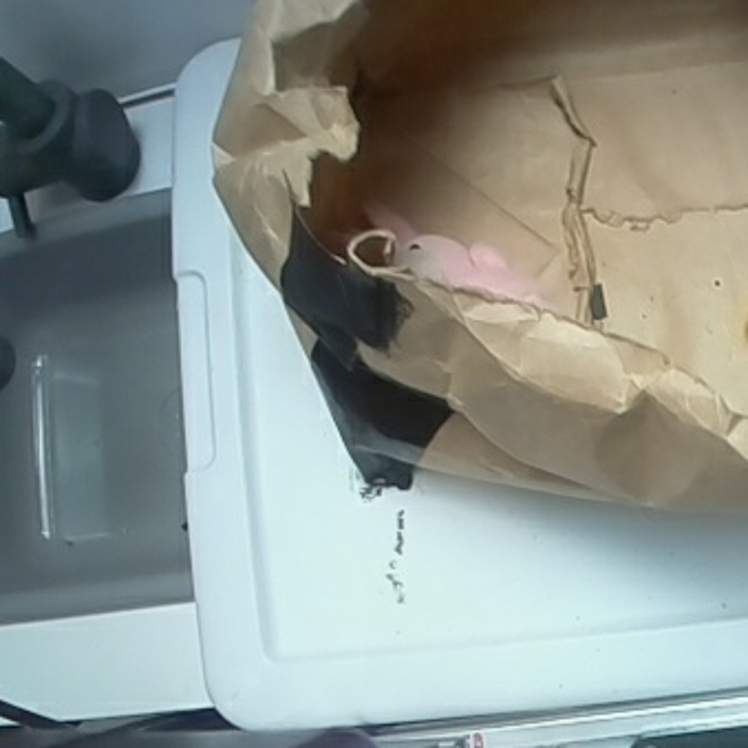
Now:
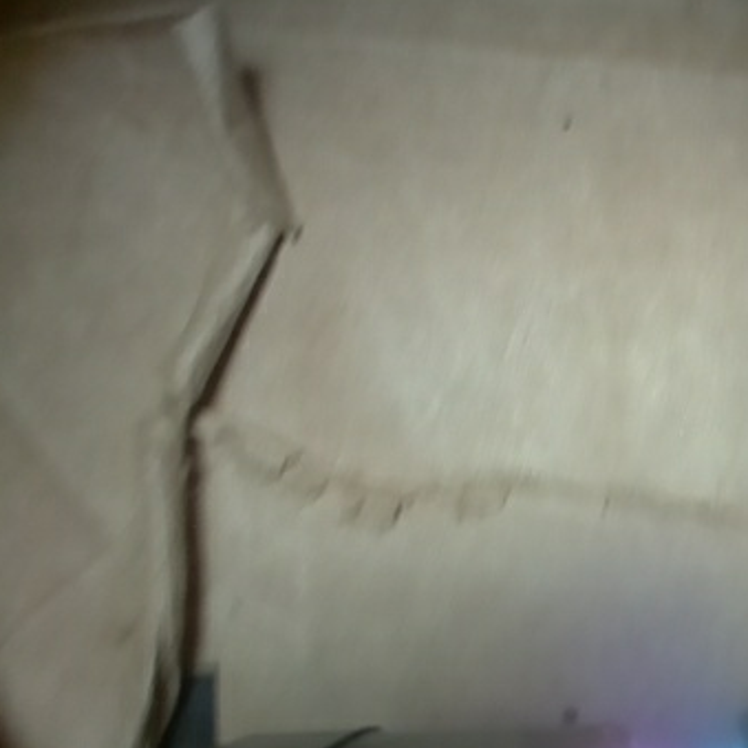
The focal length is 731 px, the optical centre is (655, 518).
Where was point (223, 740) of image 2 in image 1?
[608, 306]
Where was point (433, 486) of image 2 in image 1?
[658, 214]
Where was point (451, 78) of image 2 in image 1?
[634, 85]
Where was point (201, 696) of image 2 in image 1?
[598, 292]
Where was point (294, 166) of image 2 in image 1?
[589, 123]
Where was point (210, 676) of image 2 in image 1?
[600, 285]
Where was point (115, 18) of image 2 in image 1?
[509, 82]
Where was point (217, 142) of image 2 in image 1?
[561, 119]
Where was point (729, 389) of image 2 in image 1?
[747, 164]
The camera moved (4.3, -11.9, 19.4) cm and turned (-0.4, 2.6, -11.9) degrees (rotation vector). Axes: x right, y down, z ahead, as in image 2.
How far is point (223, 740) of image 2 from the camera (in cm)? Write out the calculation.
Match in image 1: (608, 306)
Lens distortion: too large to triangulate
Estimated depth ≈ 9.4 cm
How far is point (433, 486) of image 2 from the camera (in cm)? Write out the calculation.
Match in image 1: (658, 214)
Lens distortion: small
With the camera's turn undone = (658, 214) rotated by (0.4, -2.6, 11.9) degrees = (688, 212)
Disparity in y = 212 - 486 = -274 px
Pixels from centre = 212 - 518 = -306 px
Depth = (focal length × move down - pixels from centre × move ahead) / disparity = (731 × (-11.9) - (-306) × 19.4) / (-274) = (-8698.9 - (-5936.4)) / (-274) = -2762.5 / (-274) = 10.1 cm
